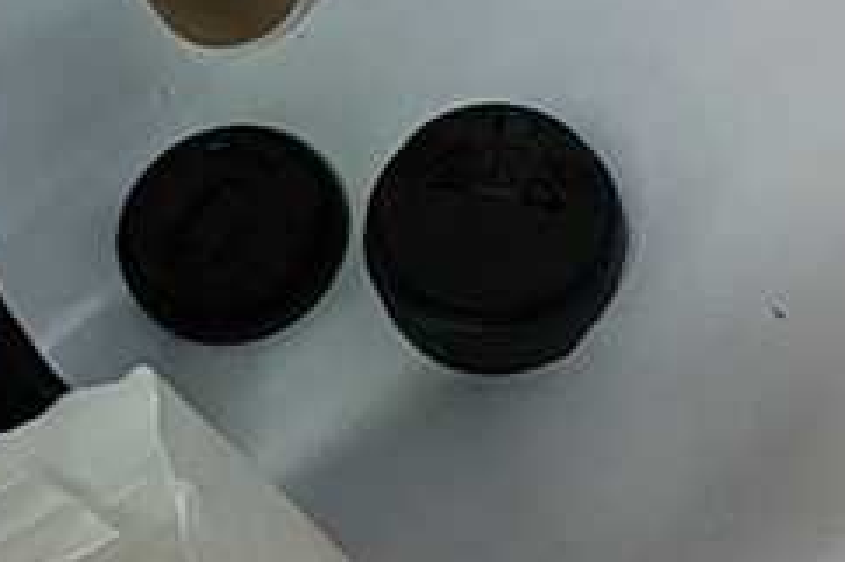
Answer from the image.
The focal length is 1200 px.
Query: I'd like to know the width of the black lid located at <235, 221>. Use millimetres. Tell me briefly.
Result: To fit around the black lid located at <235, 221>, the fingers should spread 87 mm.
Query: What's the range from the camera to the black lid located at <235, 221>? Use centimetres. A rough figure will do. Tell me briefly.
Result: In camera coordinates, the black lid located at <235, 221> has a depth of 45 cm.
